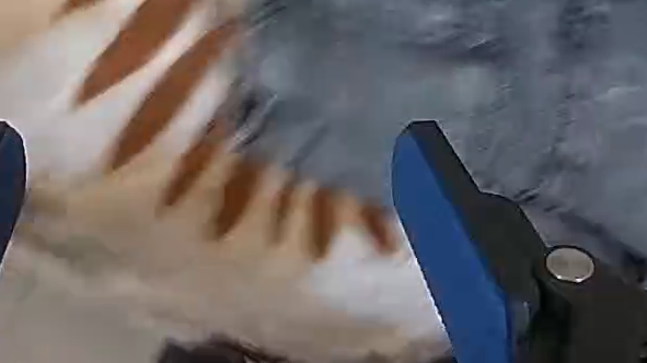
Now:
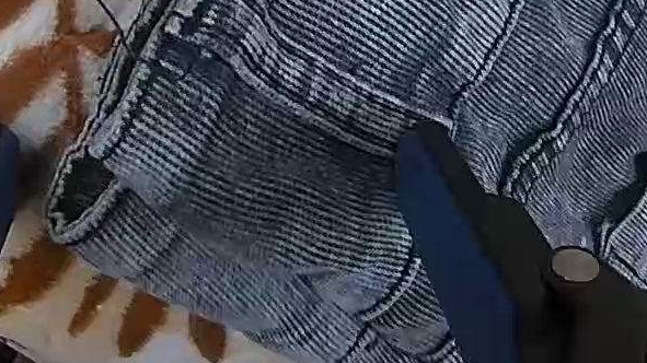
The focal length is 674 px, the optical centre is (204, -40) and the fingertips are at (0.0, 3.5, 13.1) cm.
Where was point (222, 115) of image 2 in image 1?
[319, 31]
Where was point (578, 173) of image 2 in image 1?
[639, 35]
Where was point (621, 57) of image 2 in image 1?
out of view
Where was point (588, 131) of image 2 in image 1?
out of view
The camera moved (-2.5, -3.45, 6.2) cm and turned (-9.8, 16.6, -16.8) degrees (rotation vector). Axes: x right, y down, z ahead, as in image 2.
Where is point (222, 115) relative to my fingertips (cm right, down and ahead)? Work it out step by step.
Same point in image 1: (319, 31)
Lens distortion: small
Without the rotation = (319, 31) rotated by (9.8, -16.6, 16.8) degrees = (116, -82)
Disparity in y = -82 - 115 = -197 px
Pixels from centre = -82 - (-40) = -42 px
Depth = (focal length * move down - pixels from centre * move ahead) / disparity = (674 * (-3.45) - (-42) * 6.2) / (-197) = (-2325.3 - (-260.4)) / (-197) = -2064.9 / (-197) = 10.5 cm
Right of the camera = (x - centre x) * depth / focal length = (222 - 204) * 10.5 / 674 = 0.3 cm
Down from the camera = (y - centre y) * depth / focal length = (115 - (-40)) * 10.5 / 674 = 2.4 cm
From the fingertips = (right, down, depth) - fingertips = (0.3, 2.4, 10.5) - (0.0, 3.5, 13.1) = (0.3, -1.1, -2.6) cm
Would closing now pinch that exact spot? maybe
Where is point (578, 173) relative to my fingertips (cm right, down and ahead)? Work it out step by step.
Same point in image 1: (639, 35)
Lens distortion: significant, but it mostly cancels in the depth
Without the rotation = (639, 35) rotated by (9.8, -16.6, 16.8) degrees = (380, -2)
Disparity in x = 380 - 578 = -198 px
Pixels from centre = 380 - 204 = 176 px
Depth = (focal length * move right - pixels from centre * move ahead) / disparity = (674 * (-2.5) - 176 * 6.2) / (-198) = (-1685 - 1091.2) / (-198) = -2776.2 / (-198) = 14.0 cm
Right of the camera: about 9.1 cm
Down from the camera: about 5.2 cm
From the fingertips = (right, down, depth) - fingertips = (9.1, 5.2, 14.0) - (0.0, 3.5, 13.1) = (9.1, 1.7, 0.9) cm
Would closing now pinch that exact spot? no
